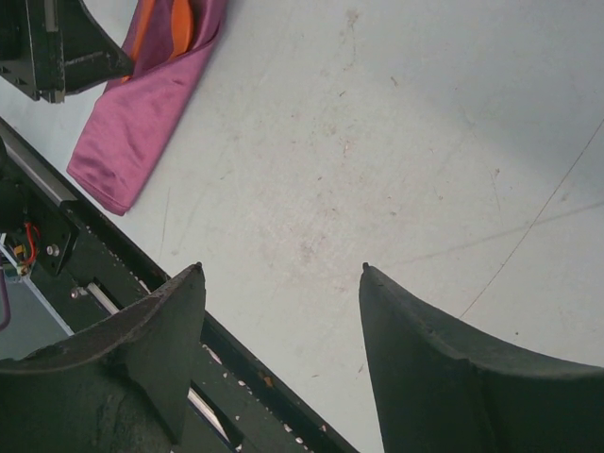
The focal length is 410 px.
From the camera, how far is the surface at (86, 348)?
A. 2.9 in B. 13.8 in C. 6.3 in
A.
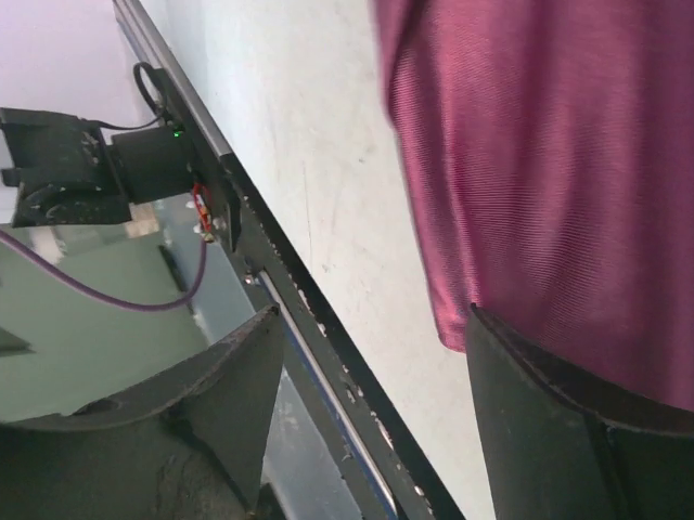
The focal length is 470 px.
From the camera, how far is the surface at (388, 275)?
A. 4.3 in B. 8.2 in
B.
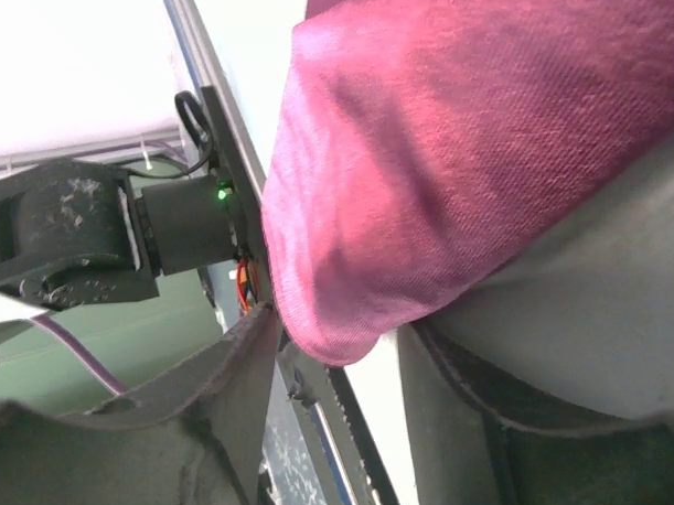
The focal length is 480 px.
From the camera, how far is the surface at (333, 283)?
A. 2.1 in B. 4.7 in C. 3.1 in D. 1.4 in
B.
